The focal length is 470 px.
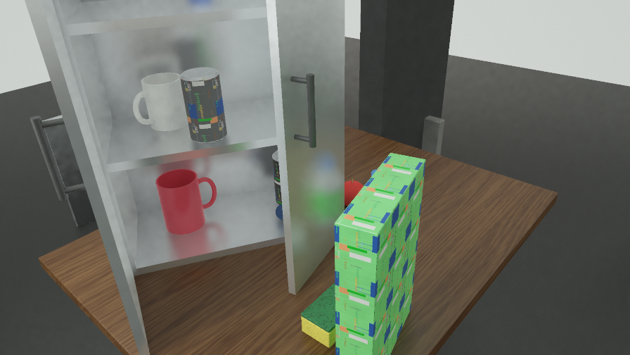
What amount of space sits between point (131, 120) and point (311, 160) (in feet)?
1.341

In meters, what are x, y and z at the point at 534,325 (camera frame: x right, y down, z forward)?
(0.874, 0.588, 1.857)

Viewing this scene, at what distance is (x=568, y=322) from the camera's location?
1861mm

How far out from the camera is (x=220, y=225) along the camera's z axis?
3.300 feet

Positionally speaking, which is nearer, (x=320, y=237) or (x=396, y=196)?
(x=396, y=196)

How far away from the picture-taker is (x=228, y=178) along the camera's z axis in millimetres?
1089

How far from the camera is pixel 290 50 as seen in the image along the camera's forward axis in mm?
642

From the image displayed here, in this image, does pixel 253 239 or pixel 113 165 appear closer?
pixel 113 165

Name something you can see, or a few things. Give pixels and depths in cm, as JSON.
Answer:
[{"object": "box", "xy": [377, 258], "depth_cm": 53.1}, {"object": "can", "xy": [204, 104], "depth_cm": 79.4}, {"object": "mug", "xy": [162, 102], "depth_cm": 86.0}]

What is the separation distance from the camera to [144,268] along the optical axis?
2.936 feet

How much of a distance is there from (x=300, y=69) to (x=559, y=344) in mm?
1654

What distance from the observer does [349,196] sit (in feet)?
3.427

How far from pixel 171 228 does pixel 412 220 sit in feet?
1.791

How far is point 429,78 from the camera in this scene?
6.620 ft

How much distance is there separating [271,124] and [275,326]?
373 mm

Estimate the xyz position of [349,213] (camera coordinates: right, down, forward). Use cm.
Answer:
(4.0, 4.2, 54.6)

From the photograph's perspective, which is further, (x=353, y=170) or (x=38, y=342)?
(x=38, y=342)

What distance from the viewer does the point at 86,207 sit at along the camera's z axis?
2.522m
